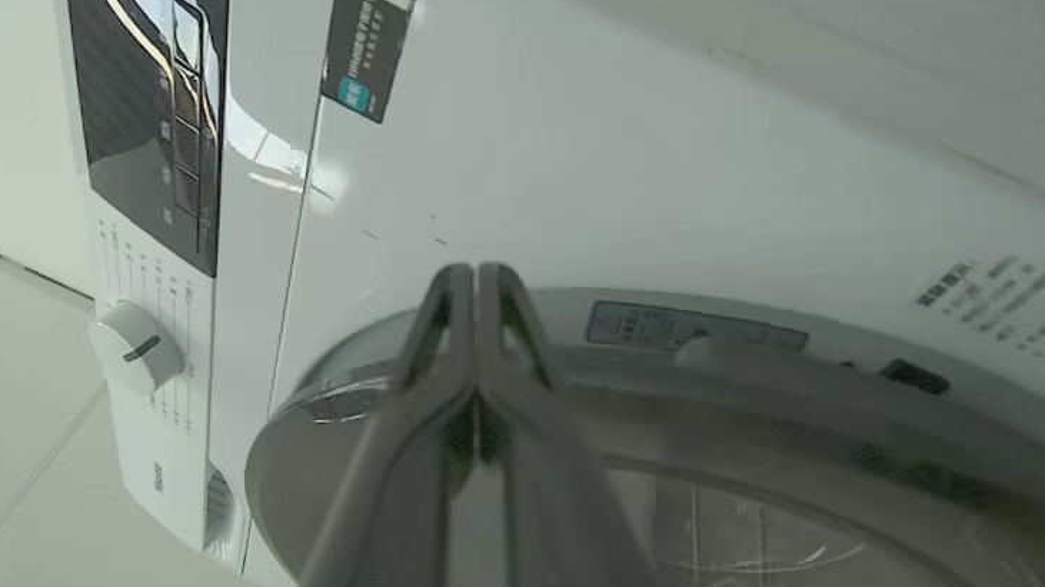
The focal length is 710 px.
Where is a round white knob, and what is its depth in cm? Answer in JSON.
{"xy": [139, 357], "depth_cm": 40.3}
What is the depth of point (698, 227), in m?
0.236
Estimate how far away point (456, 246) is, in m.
0.276
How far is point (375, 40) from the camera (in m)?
0.231
